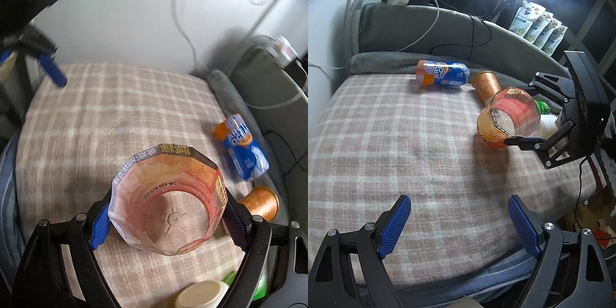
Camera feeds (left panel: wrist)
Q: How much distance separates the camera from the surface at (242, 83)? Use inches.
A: about 13 inches
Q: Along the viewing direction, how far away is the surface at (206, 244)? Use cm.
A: about 17 centimetres
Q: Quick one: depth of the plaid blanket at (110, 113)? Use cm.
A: about 22 centimetres
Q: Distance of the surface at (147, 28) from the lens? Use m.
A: about 0.27 metres
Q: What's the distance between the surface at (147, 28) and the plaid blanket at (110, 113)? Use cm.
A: about 26 centimetres
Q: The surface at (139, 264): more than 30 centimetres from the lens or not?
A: no
